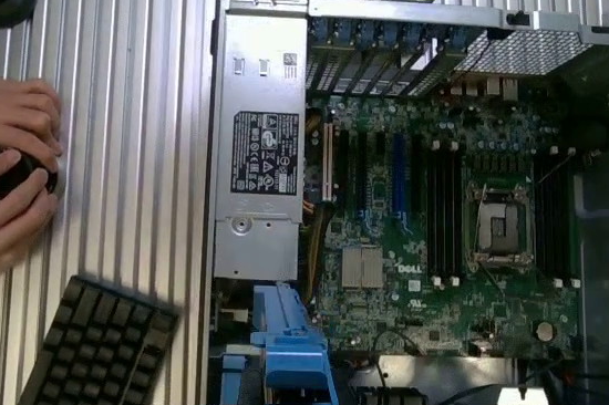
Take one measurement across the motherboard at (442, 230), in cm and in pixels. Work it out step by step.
Physical size ~ 28.8 cm
Endpoints: (442, 96), (442, 354)
Size in pixels = 354 - 96 = 258 px
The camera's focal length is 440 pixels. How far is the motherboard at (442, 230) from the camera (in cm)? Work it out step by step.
Distance = focal length * physical size / size in pixels = 440 * 28.8 / 258 = 49.1 cm
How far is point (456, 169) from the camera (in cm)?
48.9
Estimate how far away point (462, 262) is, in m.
0.479
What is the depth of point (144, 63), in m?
0.507
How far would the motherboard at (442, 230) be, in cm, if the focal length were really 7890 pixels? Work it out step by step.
Distance = focal length * physical size / size in pixels = 7890 * 28.8 / 258 = 880.7 cm
